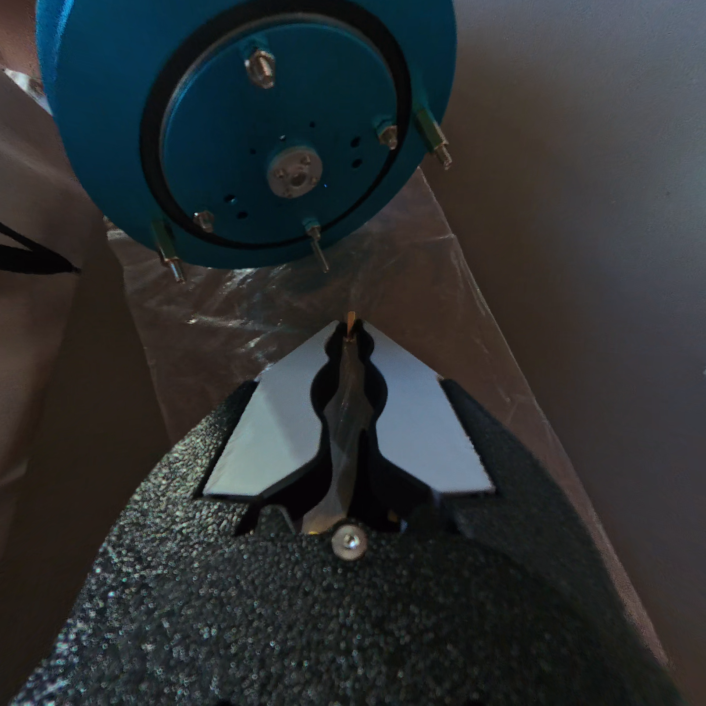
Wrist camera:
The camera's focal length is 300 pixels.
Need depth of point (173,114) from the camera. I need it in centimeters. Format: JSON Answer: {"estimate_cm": 7.1}
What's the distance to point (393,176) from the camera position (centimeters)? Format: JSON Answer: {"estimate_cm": 12.4}
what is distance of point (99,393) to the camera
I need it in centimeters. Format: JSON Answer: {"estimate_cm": 15.1}
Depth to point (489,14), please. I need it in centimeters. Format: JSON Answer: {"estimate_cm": 19.2}
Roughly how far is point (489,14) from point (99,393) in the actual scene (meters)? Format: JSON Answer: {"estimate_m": 0.326}
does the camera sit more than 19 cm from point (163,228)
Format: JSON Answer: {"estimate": false}
